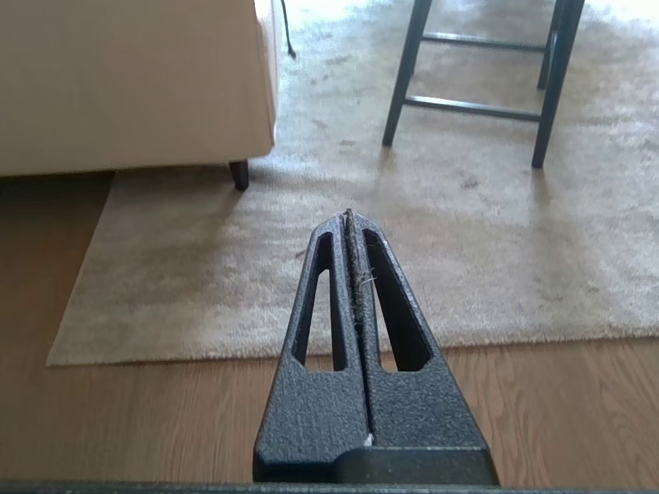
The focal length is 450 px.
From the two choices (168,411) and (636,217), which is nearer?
(168,411)

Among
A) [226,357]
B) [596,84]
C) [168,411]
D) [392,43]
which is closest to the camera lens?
[168,411]

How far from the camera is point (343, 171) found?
3.697ft

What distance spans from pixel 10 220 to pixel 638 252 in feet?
4.695

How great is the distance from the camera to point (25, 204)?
3.575 feet

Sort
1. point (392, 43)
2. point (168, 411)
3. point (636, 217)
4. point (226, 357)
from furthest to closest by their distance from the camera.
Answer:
point (392, 43) > point (636, 217) > point (226, 357) > point (168, 411)

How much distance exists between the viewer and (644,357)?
0.812 meters

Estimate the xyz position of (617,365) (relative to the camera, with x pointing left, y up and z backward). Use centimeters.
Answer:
(-50.2, -20.8, -79.9)

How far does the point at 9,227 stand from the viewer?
1.042 meters

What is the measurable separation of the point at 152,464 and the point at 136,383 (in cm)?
14.9

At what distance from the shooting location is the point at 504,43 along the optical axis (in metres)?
1.248

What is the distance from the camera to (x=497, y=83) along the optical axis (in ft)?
4.480

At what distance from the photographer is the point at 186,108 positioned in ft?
2.766

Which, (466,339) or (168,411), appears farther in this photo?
(466,339)

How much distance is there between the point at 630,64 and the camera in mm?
1416

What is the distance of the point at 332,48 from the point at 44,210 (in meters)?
1.027

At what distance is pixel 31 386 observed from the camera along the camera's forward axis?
78.8 centimetres

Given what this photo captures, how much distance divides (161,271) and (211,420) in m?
0.348

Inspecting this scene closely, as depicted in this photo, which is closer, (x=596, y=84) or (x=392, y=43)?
(x=596, y=84)

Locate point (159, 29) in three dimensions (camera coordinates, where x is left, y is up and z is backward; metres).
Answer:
(0.283, 0.361, -0.727)

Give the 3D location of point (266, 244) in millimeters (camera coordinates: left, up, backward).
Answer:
(142, 5, -980)

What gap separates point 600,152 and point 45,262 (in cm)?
136.3

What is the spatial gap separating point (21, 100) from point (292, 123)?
65.7 centimetres
